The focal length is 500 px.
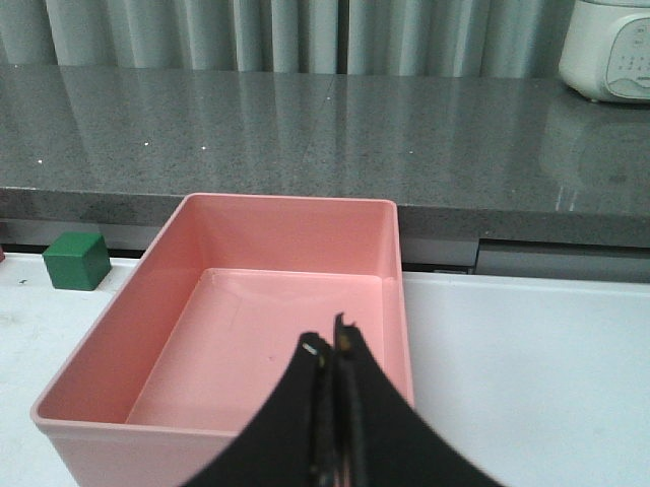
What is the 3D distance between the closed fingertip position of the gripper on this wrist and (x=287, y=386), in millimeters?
30

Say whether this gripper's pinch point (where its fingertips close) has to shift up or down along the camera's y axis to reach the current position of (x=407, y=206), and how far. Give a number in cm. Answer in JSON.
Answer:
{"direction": "up", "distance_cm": 6.1}

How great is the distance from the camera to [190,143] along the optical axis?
743 mm

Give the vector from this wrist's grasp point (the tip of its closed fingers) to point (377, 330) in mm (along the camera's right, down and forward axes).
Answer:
(55, 72, 408)

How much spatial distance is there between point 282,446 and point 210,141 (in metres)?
0.721

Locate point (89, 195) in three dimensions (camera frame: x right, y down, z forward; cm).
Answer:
(-27.7, -4.3, 60.1)

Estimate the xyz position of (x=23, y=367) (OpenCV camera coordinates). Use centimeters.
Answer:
(-28.6, 13.1, 48.5)

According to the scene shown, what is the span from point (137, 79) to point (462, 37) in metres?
0.698

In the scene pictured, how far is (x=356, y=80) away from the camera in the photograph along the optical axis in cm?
108.3

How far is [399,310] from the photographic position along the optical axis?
0.405 m

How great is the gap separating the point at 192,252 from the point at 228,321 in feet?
0.315

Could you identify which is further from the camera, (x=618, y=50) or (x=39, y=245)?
(x=618, y=50)

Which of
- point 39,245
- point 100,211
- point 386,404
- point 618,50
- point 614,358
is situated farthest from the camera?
point 618,50

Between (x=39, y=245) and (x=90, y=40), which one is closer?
(x=39, y=245)

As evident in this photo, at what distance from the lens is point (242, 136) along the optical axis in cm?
77.6

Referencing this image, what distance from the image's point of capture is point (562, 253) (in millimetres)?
603

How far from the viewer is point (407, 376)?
340 millimetres

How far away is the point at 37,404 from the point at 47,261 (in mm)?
295

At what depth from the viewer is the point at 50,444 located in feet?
1.349

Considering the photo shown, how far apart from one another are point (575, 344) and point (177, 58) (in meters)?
1.048

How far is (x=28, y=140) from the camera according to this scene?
2.446 ft

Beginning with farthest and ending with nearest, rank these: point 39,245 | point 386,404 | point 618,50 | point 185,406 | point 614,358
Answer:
point 618,50 > point 39,245 > point 614,358 > point 185,406 > point 386,404

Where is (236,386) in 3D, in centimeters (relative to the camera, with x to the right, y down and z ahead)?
(-7.8, 14.1, 45.7)

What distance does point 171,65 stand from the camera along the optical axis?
3.919 feet

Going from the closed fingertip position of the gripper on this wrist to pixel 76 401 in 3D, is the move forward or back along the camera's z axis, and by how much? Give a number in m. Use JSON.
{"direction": "forward", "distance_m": 0.239}

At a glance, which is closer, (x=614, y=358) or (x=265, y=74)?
(x=614, y=358)

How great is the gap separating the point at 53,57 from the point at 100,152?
69.5cm
